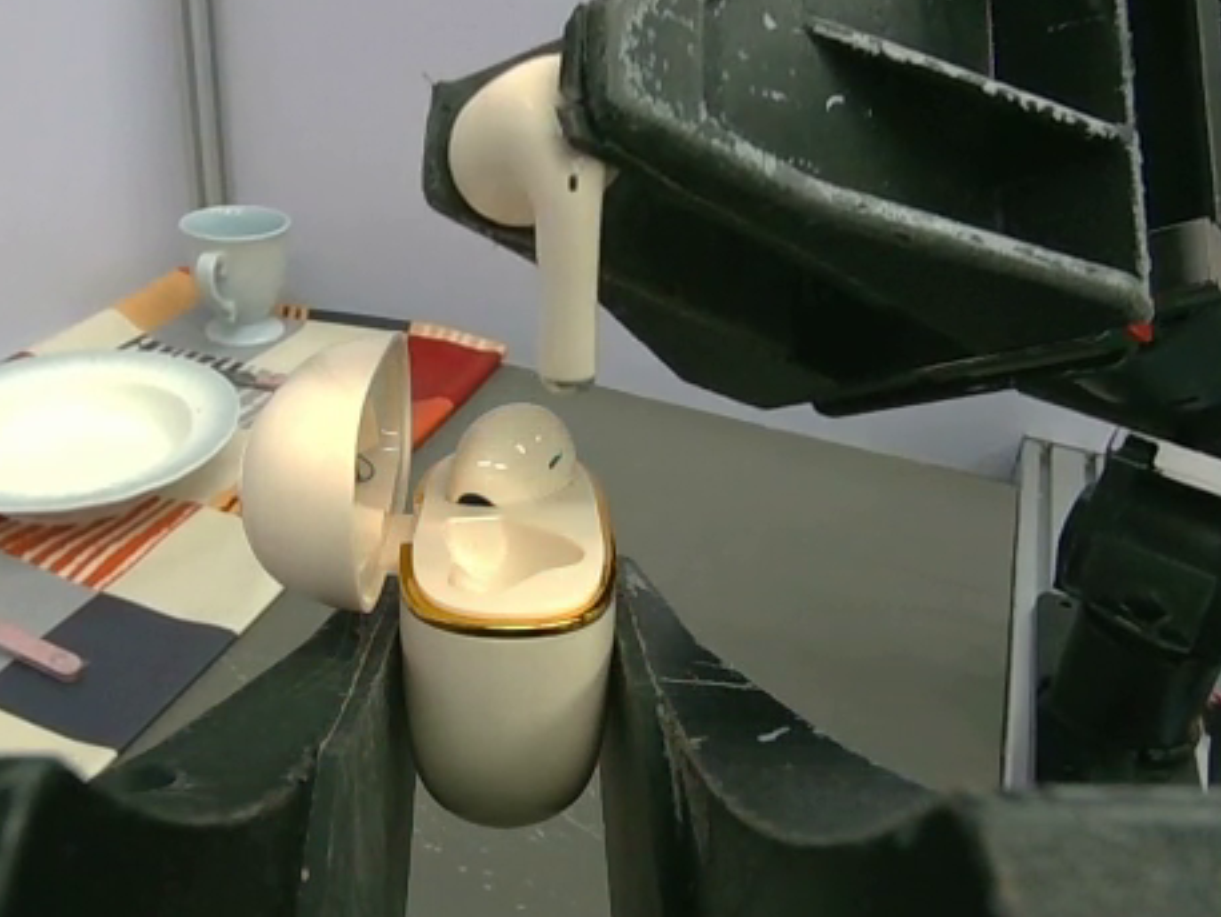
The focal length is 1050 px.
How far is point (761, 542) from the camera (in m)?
0.640
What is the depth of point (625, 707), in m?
0.105
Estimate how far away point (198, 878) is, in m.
0.048
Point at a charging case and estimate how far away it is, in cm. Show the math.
Position in the image: (507, 587)
Endpoints: (308, 360), (596, 751)
Apparent span = √((596 − 308)² + (751 − 360)²) = 486 px
True span ≈ 5.0 cm
Distance = focal length × true span ÷ apparent span = 1050 × 5.0 ÷ 486 = 10.8 cm
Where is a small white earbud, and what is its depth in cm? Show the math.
Position in the image: (515, 459)
Endpoints: (457, 454), (574, 454)
Apparent span = 574 − 457 = 117 px
True span ≈ 1.3 cm
Distance = focal length × true span ÷ apparent span = 1050 × 1.3 ÷ 117 = 11.7 cm
